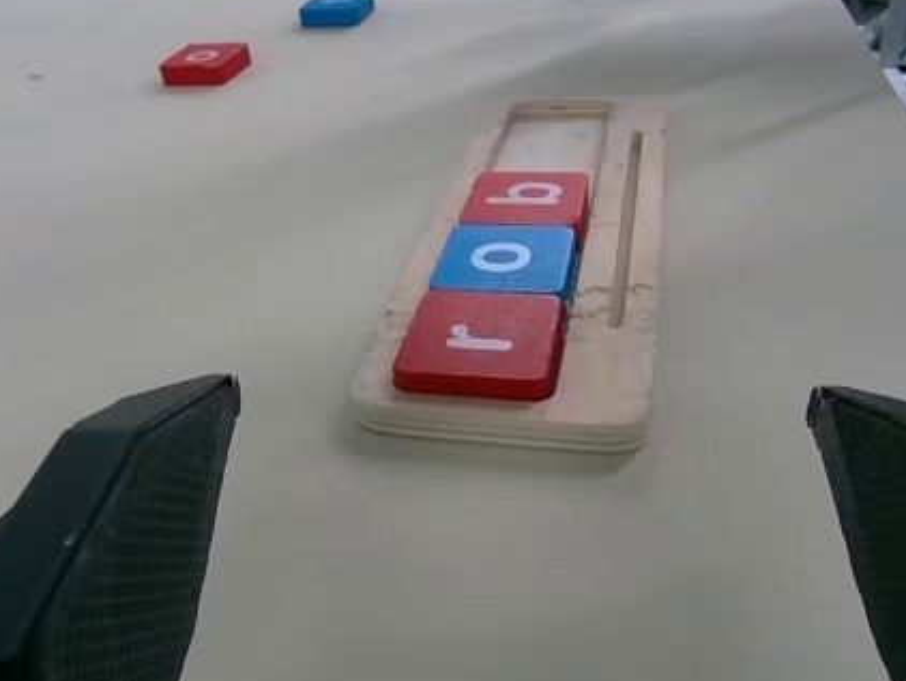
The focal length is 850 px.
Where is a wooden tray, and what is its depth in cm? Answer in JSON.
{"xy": [600, 407], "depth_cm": 16.2}
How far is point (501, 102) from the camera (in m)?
0.297
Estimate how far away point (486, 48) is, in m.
0.352
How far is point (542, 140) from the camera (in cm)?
27.0
